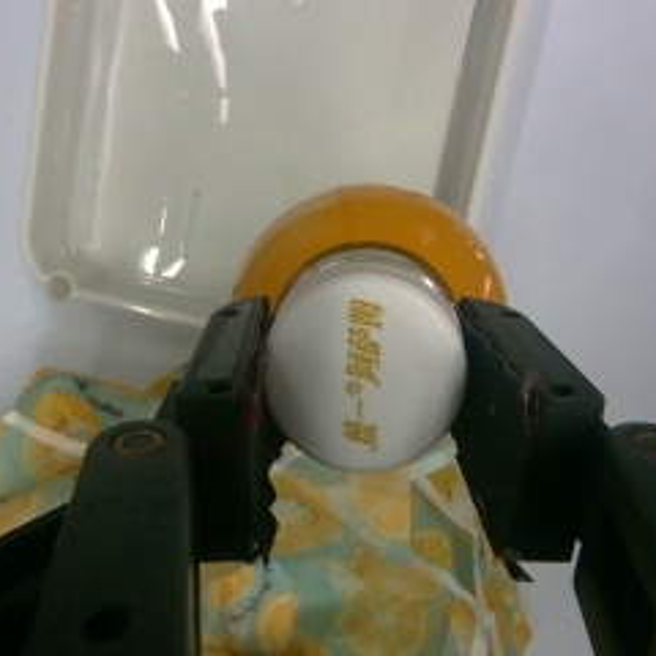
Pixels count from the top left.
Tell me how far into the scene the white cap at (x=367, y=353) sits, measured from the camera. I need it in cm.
Approximately 9.2 centimeters

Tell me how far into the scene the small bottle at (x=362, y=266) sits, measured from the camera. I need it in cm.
Approximately 9.1 centimeters

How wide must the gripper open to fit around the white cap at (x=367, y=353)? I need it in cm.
Approximately 3.0 centimeters

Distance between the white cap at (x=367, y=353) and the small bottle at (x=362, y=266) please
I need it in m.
Approximately 0.013 meters

